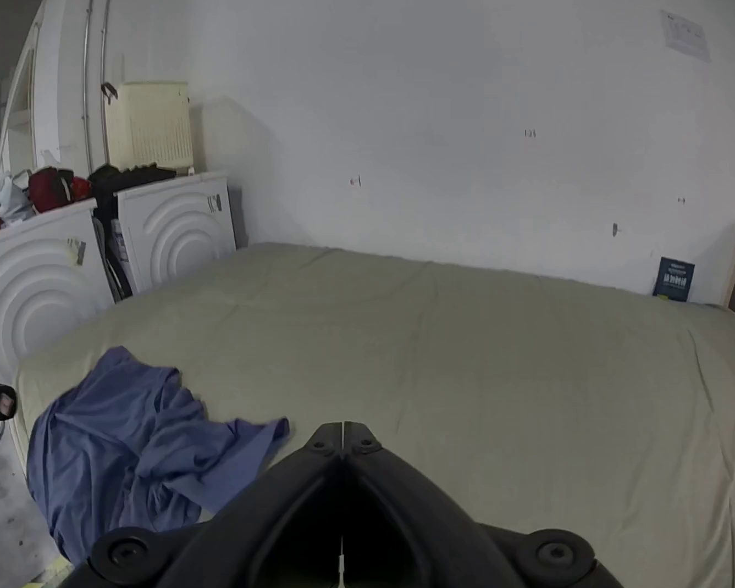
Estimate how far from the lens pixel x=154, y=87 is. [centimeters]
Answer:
98.1
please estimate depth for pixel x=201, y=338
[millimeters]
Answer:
603
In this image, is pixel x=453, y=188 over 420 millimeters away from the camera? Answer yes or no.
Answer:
yes
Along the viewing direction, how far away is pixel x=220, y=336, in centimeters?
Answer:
61.2
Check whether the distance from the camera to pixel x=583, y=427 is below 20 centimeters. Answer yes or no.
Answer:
no
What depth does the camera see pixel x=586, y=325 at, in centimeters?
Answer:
63.4
